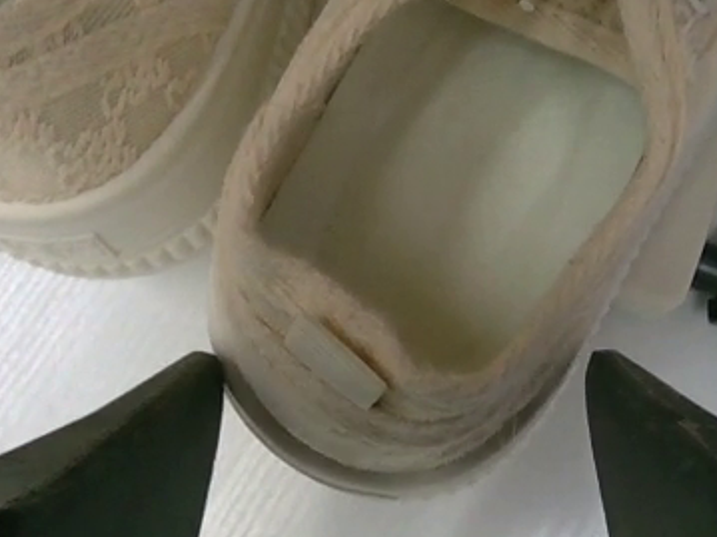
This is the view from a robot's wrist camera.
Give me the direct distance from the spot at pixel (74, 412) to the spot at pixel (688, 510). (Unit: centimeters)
18.4 centimetres
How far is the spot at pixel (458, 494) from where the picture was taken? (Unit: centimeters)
21.5 centimetres
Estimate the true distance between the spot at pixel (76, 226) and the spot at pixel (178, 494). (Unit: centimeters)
6.8 centimetres
